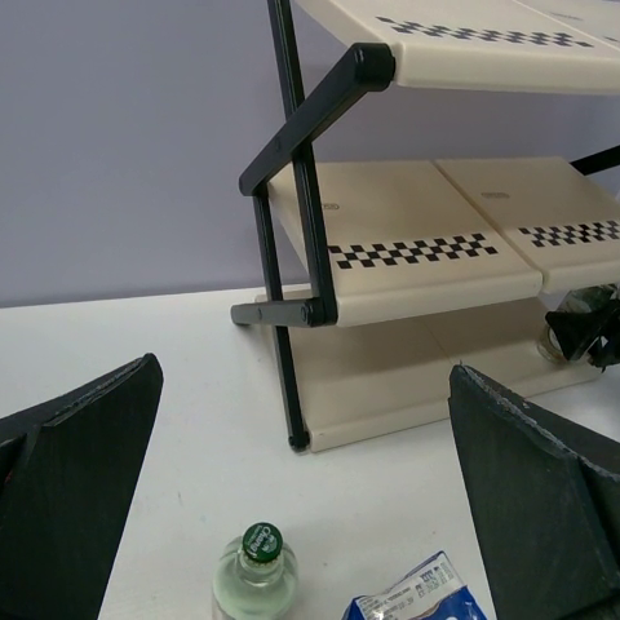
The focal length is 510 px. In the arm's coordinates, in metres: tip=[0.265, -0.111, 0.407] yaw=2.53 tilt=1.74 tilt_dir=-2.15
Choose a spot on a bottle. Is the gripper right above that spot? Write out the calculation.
Bottle: pixel (255, 578)
Where the gripper would land: below the picture
Offset right in the picture ~ 0.001 m
Offset up in the picture ~ 0.036 m
Picture right, in the arm's axes = (cos(yaw), sin(yaw)) = (cos(2.53), sin(2.53)) = (-0.819, 0.574)
Picture up, in the arm's axes = (-sin(yaw), cos(yaw)) = (-0.574, -0.819)
Move = offset right * picture right + offset up * picture up = 0.001 * (-0.819, 0.574) + 0.036 * (-0.574, -0.819) = (-0.021, -0.029) m
Goal = tip + move = (0.265, -0.111) + (-0.021, -0.029) = (0.244, -0.140) m
Length of the move = sqrt((-0.021)**2 + (-0.029)**2) = 0.036 m
Lined up (within 0.02 m)? 0.036 >= 0.02, so no
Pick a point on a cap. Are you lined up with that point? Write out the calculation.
Cap: pixel (264, 539)
Where the gripper would land: below the picture
Offset right in the picture ~ 0.004 m
Offset up in the picture ~ 0.054 m
Picture right, in the arm's axes = (cos(yaw), sin(yaw)) = (cos(2.53), sin(2.53)) = (-0.819, 0.574)
Picture up, in the arm's axes = (-sin(yaw), cos(yaw)) = (-0.574, -0.819)
Move = offset right * picture right + offset up * picture up = 0.004 * (-0.819, 0.574) + 0.054 * (-0.574, -0.819) = (-0.034, -0.042) m
Goal = tip + move = (0.265, -0.111) + (-0.034, -0.042) = (0.231, -0.153) m
Length of the move = sqrt((-0.034)**2 + (-0.042)**2) = 0.054 m
Lined up (within 0.02 m)? 0.054 >= 0.02, so no
